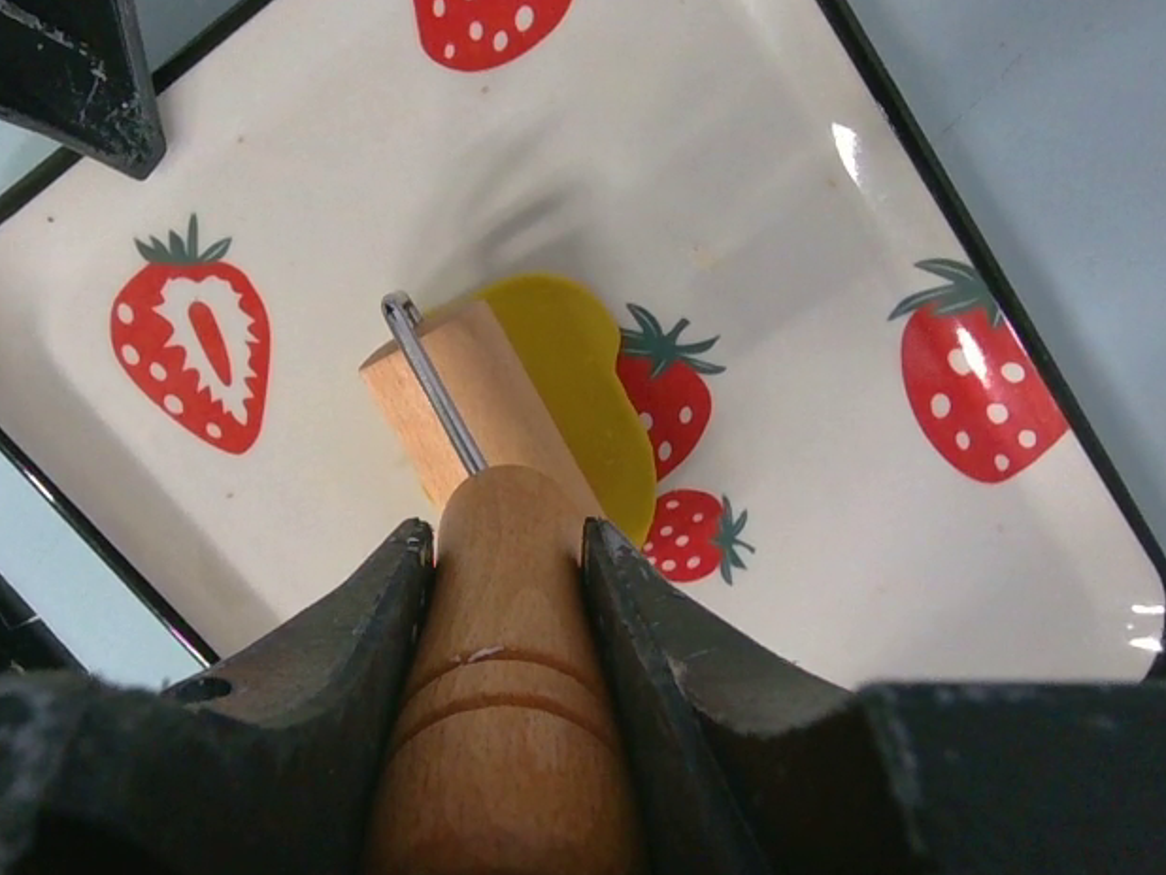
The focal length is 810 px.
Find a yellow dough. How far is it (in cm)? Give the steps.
Position in the image: (555, 321)
Endpoints: (527, 276), (655, 494)
Size in pixels = sqrt((655 - 527)^2 + (494 - 276)^2) = 253 px
Physical size: about 7.9 cm
Distance from the camera = focal length * physical size / size in pixels = 810 * 7.9 / 253 = 25.3 cm
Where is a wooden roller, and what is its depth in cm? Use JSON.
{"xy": [506, 811], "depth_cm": 7.7}
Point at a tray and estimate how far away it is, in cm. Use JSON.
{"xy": [440, 138], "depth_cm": 23.5}
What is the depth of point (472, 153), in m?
0.237
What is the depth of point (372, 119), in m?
0.233
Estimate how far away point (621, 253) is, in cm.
24.6
